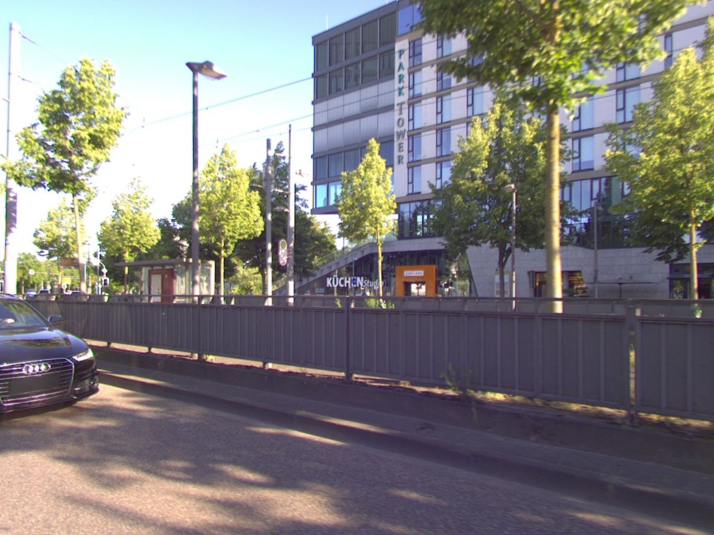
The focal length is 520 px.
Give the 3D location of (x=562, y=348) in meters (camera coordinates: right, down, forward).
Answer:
(1.73, 0.66, 4.51)

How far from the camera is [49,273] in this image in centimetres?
4085

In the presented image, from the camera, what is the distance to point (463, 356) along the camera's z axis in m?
5.00

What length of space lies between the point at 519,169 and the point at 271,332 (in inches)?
1003

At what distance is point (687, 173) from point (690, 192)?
1.73ft

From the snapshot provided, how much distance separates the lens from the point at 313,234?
43.3m

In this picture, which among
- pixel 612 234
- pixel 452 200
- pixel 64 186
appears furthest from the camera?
pixel 612 234

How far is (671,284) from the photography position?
3631cm

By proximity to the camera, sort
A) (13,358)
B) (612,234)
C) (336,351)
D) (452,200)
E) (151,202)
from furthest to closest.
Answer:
(612,234) > (151,202) > (452,200) > (13,358) > (336,351)

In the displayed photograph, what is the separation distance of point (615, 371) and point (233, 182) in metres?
24.3

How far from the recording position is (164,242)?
47.4 m

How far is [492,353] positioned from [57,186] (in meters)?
10.5

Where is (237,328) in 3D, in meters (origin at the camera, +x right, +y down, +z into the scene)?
(-1.66, 0.82, 7.14)

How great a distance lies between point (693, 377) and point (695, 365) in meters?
0.09

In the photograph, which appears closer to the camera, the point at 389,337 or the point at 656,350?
the point at 656,350

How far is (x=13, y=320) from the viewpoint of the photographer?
25.8ft

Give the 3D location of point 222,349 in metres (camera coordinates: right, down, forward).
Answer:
(-1.90, 1.13, 7.25)

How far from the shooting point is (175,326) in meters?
8.01

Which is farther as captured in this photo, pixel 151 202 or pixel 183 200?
pixel 183 200

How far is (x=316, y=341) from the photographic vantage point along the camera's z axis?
20.3ft

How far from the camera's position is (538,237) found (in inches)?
1072

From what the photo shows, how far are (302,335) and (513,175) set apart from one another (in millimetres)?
23928

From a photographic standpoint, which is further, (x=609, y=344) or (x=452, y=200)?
(x=452, y=200)
